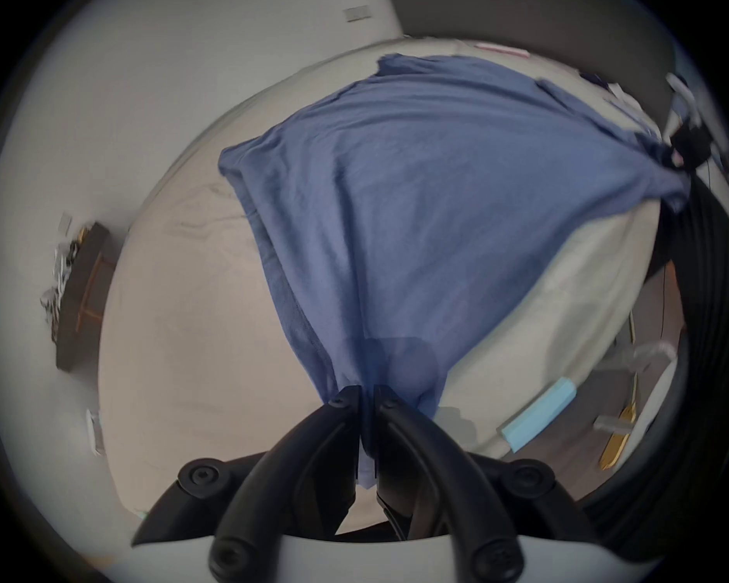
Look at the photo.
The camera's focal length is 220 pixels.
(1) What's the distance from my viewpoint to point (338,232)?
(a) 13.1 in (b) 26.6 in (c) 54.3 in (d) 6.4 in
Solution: (d)
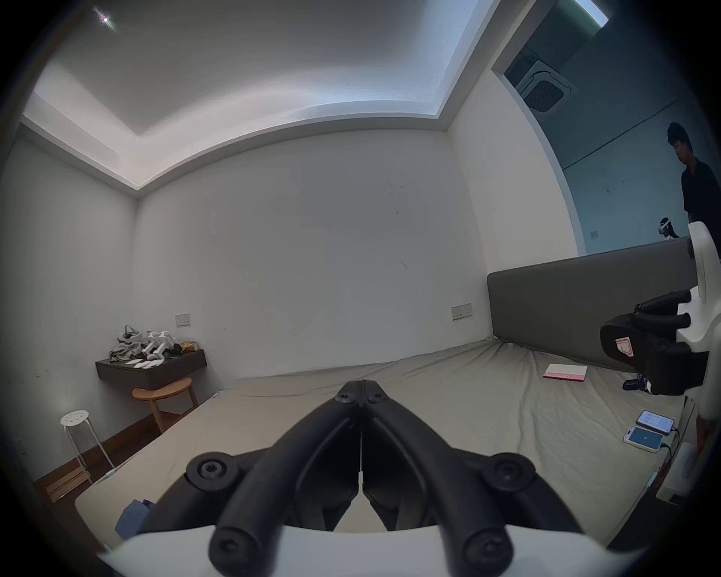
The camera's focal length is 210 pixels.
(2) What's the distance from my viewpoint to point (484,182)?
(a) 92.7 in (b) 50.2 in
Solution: (b)
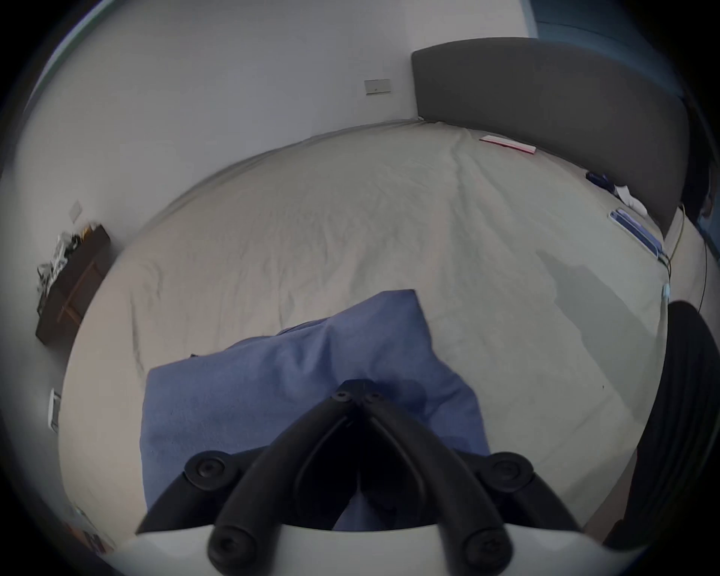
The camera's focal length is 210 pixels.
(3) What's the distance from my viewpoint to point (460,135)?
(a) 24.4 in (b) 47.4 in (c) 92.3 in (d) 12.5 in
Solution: (a)
